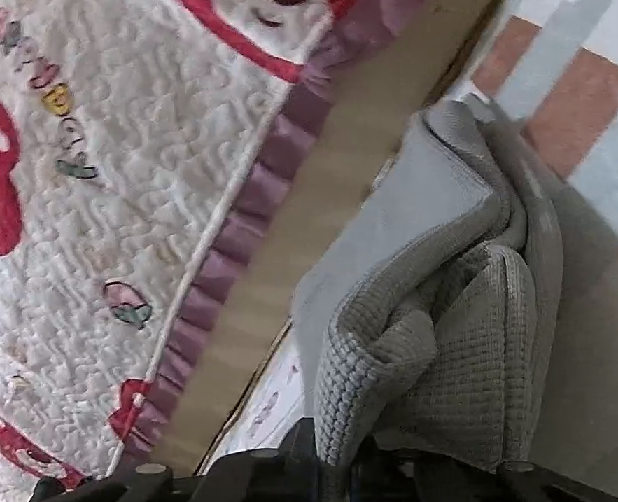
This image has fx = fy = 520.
Prompt: What's the camera's distance to the bear quilt at [114, 121] (millimetres)?
Response: 491 millimetres

Prompt: What's the camera's distance to the spot at [172, 44] (millimetres)?
Response: 449 millimetres

Prompt: What's the camera's distance to the spot at [23, 125] (millimetres)?
Response: 501 millimetres

Prompt: What's the camera's distance to the spot at [223, 94] (millimetres)?
Response: 475 millimetres

Prompt: What's the camera's distance to the spot at [187, 436] (millimetres)?
Response: 767 millimetres

Prompt: What's the camera's distance to the spot at [164, 94] (millimetres)?
Response: 476 millimetres

Prompt: camera to the spot at [135, 171] distance pls
I need it in millimetres.
Response: 520 millimetres

Prompt: From this vantage point, how far off is the spot at [378, 8] (millimetres)?
Response: 383 millimetres

